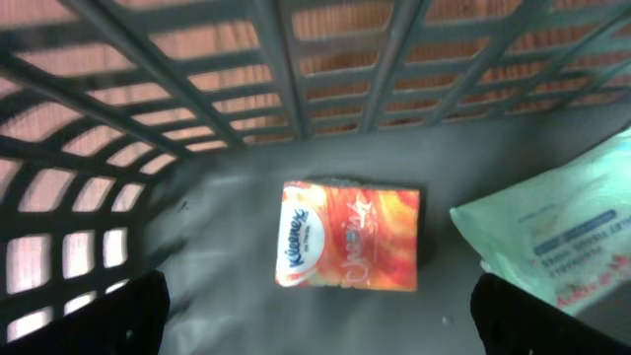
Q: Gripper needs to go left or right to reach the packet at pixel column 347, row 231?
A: right
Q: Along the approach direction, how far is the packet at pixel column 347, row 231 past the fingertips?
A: 2.5 inches
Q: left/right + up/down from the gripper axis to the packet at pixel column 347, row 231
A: 0.6 inches to the right, 1.0 inches down
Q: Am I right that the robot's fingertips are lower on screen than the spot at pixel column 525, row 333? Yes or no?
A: no
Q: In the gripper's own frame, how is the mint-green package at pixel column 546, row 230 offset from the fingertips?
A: 4.9 inches to the right, 1.1 inches down, 2.8 inches forward
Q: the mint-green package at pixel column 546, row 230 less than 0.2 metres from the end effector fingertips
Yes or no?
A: yes
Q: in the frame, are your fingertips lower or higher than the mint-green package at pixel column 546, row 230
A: lower
